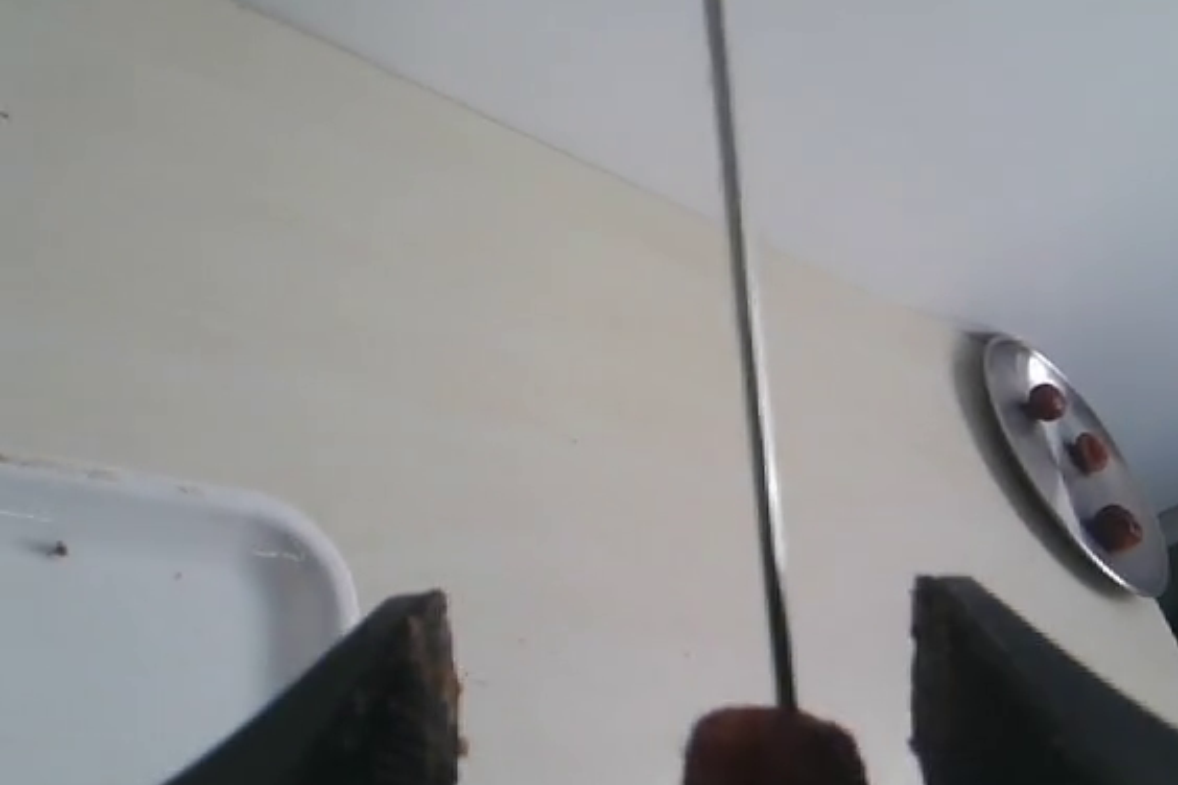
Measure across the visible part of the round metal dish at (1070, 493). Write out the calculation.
Actual size ≈ 21.2 cm
Edges: (990, 340), (1159, 594)
Size in pixels = √((1159 - 990)² + (594 - 340)²) = 305 px
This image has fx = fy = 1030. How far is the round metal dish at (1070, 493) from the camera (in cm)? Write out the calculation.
Depth = focal length · actual size / size in pixels = 1030 · 21.2 / 305 = 71.6 cm
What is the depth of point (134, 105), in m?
0.329
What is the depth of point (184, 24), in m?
0.365
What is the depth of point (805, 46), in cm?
48.2
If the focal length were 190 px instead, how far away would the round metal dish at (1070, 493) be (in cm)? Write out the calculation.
Depth = focal length · actual size / size in pixels = 190 · 21.2 / 305 = 13.2 cm
